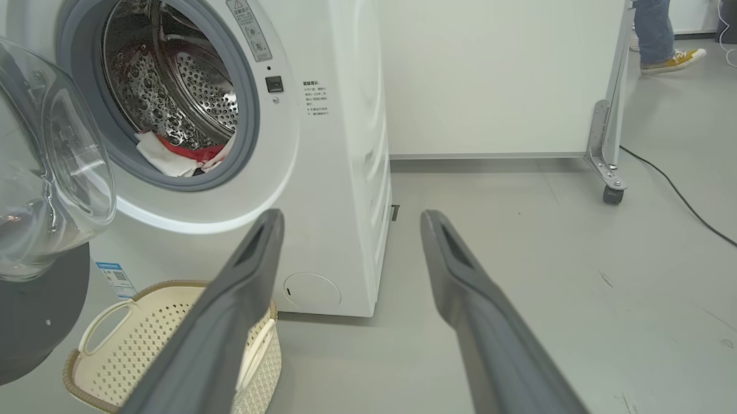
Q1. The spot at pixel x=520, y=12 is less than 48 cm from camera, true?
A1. No

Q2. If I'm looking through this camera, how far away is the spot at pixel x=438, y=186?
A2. Approximately 102.4 cm

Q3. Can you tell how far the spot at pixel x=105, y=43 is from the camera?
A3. Approximately 48.3 cm

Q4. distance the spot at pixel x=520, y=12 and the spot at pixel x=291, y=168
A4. Approximately 67.5 cm

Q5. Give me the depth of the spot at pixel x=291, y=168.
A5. Approximately 46.9 cm

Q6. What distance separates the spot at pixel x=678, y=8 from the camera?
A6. Approximately 194.8 cm

